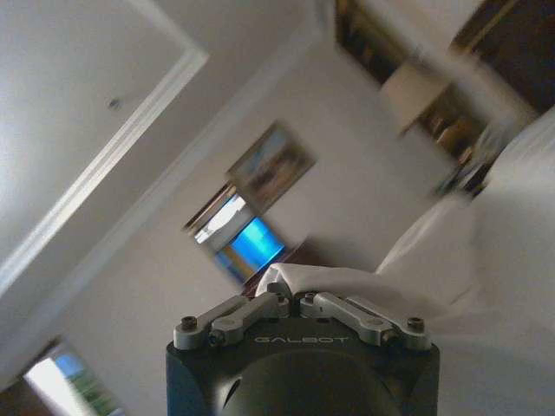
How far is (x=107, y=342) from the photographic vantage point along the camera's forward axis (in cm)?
323.0

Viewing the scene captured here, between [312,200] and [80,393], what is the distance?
2.799 metres

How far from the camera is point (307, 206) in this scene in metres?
3.004

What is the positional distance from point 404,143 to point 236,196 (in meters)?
1.552

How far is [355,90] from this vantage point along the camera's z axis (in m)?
2.994

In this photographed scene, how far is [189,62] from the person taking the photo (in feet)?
7.750

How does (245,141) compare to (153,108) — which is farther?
(245,141)

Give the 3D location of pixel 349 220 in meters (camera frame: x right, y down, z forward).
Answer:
(0.658, 0.082, 2.944)

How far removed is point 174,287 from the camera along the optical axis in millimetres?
3199

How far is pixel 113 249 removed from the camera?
10.976 feet

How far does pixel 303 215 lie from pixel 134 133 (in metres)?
1.509

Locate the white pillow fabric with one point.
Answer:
(317, 280)

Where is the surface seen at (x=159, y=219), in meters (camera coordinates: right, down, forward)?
(-1.114, 0.084, 3.306)

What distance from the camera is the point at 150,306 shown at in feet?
10.485

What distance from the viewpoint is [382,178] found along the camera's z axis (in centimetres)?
293.9

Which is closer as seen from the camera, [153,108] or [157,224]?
[153,108]

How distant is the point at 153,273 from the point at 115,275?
1.349 feet
